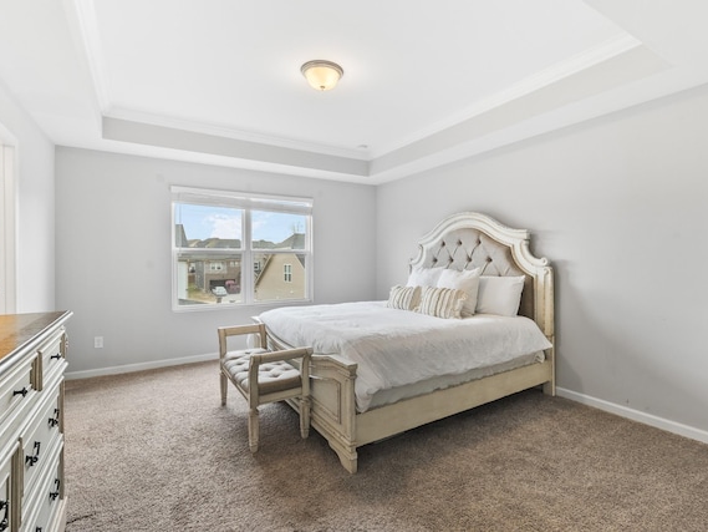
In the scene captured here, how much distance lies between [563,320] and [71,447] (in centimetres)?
372

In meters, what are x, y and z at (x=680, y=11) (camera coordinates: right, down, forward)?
(1.53, -1.19, 1.74)

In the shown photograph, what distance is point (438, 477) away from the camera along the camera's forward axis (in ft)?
6.71

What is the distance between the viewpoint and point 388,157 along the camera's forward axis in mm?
4573

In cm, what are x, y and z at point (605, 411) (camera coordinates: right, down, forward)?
(196, 113, 290)

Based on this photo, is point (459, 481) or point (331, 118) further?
point (331, 118)

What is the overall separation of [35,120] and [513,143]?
13.2 feet

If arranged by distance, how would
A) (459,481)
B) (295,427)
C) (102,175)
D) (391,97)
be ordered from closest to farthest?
(459,481) → (295,427) → (391,97) → (102,175)

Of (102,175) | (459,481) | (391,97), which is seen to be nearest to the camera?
(459,481)

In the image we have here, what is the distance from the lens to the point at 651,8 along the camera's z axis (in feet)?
5.64

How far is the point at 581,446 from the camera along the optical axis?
236cm

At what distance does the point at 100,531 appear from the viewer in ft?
5.57

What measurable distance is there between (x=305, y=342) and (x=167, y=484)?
3.60 feet

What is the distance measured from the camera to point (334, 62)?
2.64 metres

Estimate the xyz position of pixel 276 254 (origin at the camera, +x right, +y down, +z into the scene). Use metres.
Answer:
(-0.98, -0.14, 4.87)

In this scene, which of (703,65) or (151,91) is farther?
(151,91)

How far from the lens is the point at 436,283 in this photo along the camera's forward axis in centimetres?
388

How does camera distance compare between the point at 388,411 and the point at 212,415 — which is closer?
the point at 388,411

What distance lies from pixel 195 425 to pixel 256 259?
2.33 m

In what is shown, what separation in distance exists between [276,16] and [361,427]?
237 centimetres

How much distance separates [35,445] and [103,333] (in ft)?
9.95

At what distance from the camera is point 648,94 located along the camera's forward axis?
2530 mm

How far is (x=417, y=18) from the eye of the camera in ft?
7.11
